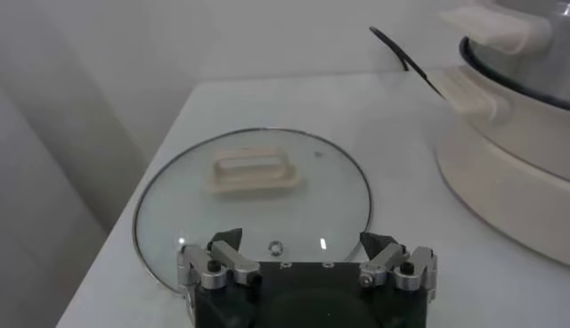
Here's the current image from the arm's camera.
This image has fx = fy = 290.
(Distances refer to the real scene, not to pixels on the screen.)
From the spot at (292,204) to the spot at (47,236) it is 531 millimetres.
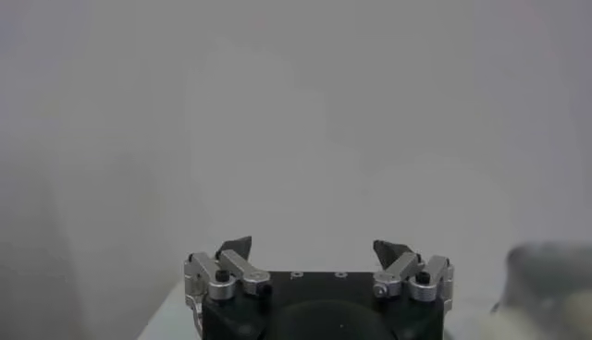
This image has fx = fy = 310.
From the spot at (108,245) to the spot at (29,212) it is 144 millimetres.
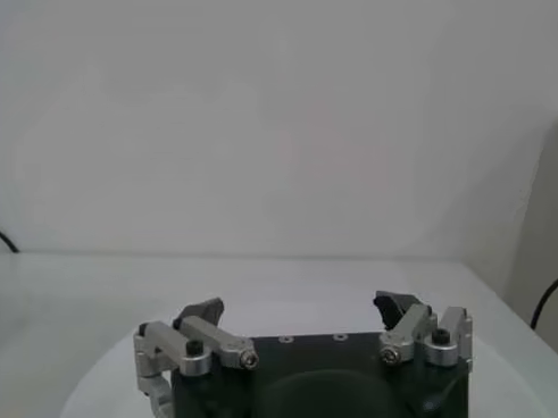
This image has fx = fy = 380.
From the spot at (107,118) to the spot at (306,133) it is 292 millimetres.
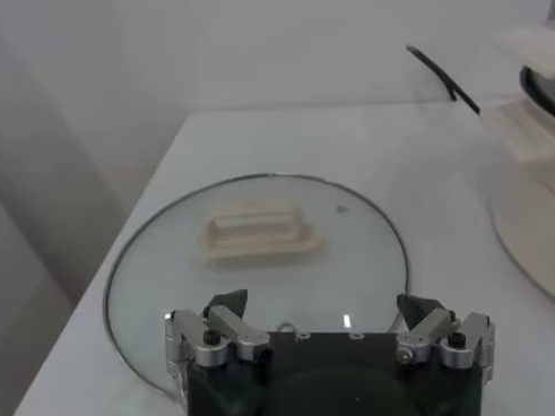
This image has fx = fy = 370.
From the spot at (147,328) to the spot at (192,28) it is 436 millimetres.
